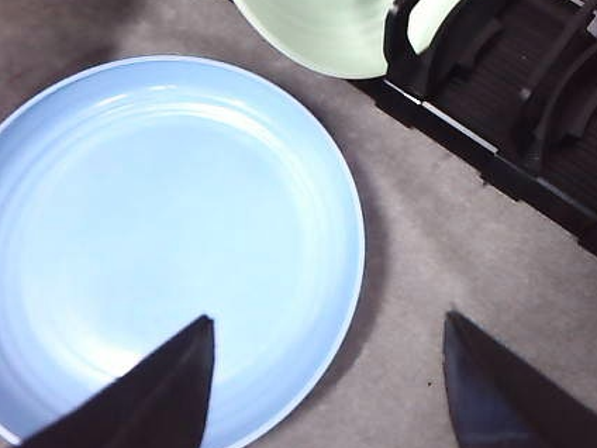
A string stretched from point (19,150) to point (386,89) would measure nineteen centimetres.
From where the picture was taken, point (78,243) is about thirty-two centimetres away.
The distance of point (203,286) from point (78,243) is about seven centimetres.
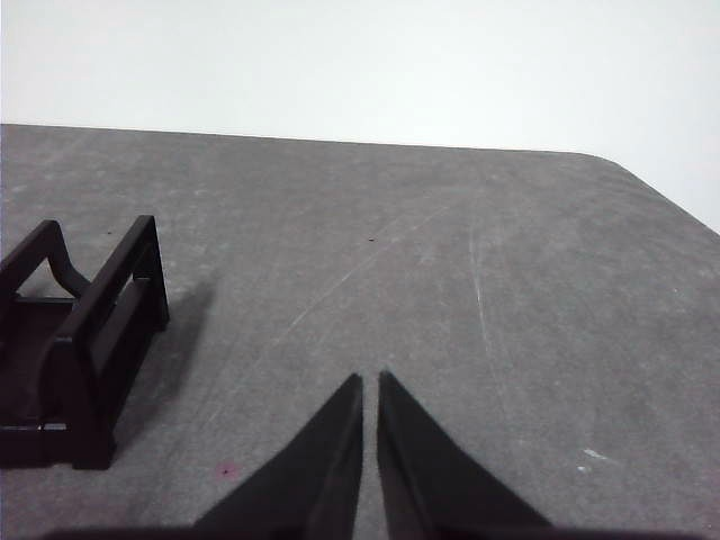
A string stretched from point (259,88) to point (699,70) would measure fifty-eight centimetres.
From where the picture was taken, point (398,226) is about forty-nine centimetres away.
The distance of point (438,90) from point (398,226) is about twenty-seven centimetres.
